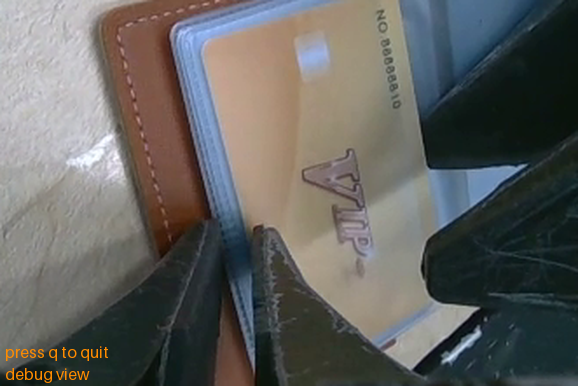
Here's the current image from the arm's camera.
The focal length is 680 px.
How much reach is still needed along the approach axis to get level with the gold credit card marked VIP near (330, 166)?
0.018 m
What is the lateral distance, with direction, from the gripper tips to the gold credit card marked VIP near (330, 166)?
right 0.022 m
